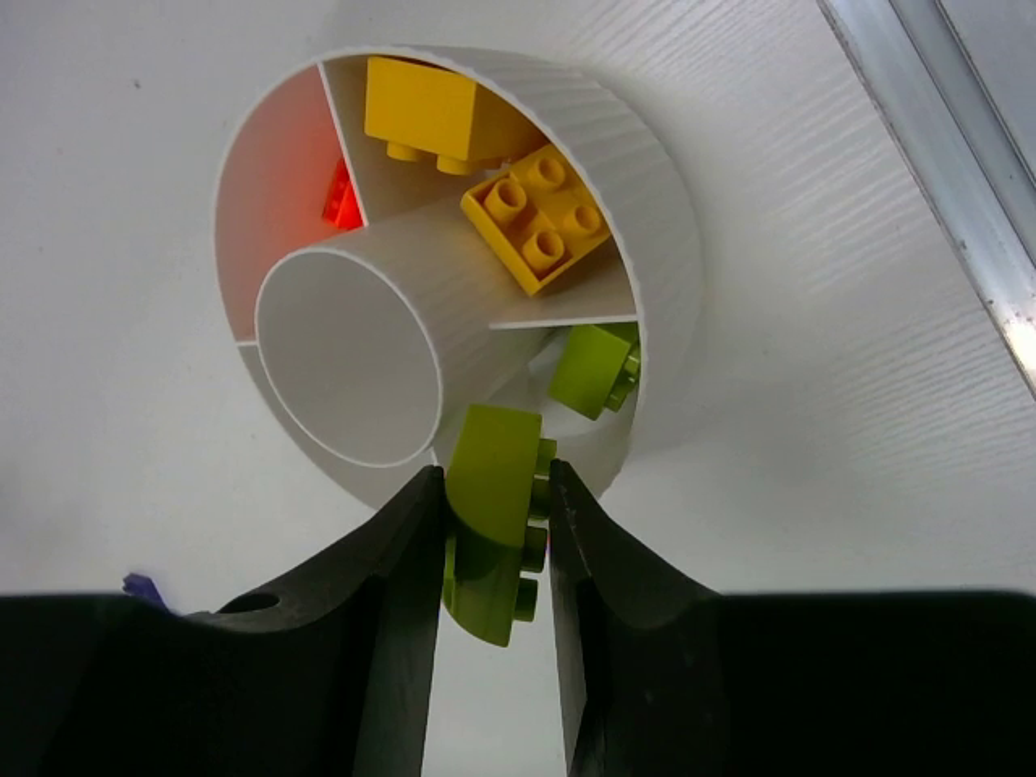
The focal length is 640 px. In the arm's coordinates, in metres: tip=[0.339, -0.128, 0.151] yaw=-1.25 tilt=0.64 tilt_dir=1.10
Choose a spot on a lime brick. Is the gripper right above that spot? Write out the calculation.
Lime brick: pixel (491, 486)
Spot straight below the gripper: (498, 475)
Offset right in the image: about 0.003 m
Offset up in the image: about 0.003 m
Image right, in the arm's axes = (cos(yaw), sin(yaw)) = (cos(-1.25), sin(-1.25)) = (0.315, -0.949)
Image up, in the arm's axes = (-sin(yaw), cos(yaw)) = (0.949, 0.315)
Move = offset right * image right + offset up * image up = 0.003 * (0.315, -0.949) + 0.003 * (0.949, 0.315) = (0.004, -0.002) m
New position = tip + move = (0.339, -0.128) + (0.004, -0.002) = (0.343, -0.130) m
Length of the move = sqrt(0.004^2 + (-0.002)^2) = 0.004 m
Lined up (within 0.02 m)? 0.004 < 0.02, so yes
